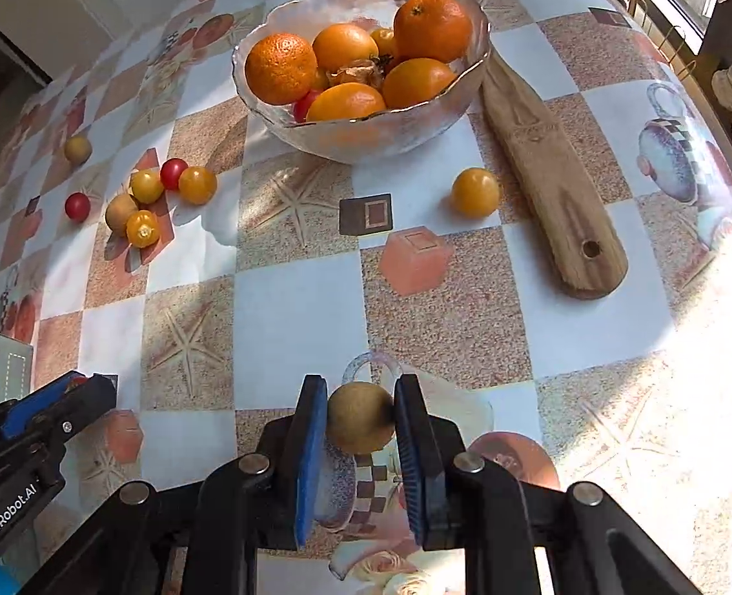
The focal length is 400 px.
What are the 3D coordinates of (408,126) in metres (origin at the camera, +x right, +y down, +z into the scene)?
(0.017, -0.066, 0.143)

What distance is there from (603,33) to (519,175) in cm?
13.0

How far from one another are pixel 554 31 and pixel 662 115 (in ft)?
0.275

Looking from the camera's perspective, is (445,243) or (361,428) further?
(445,243)

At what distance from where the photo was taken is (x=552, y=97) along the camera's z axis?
0.168 m

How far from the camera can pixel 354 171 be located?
18.8 cm

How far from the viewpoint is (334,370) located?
161mm

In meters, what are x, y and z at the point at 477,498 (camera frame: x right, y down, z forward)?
(0.021, 0.037, 0.065)

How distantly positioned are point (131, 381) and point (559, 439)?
0.685ft

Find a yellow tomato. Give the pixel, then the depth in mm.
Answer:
[476, 192], 153 mm

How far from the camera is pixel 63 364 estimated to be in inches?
8.13

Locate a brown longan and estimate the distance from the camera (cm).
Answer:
(359, 416), 12.1 cm

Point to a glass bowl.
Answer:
[451, 105]

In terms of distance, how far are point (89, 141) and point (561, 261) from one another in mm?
382

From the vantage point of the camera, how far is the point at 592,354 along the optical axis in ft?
0.443

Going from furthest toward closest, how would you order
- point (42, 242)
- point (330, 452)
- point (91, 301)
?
point (42, 242) > point (91, 301) > point (330, 452)

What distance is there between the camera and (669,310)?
0.417 ft

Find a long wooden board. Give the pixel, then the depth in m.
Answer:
[549, 189], 0.151 m

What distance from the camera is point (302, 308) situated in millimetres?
173

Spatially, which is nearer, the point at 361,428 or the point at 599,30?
the point at 361,428

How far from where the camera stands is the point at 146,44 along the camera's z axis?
1.028 feet
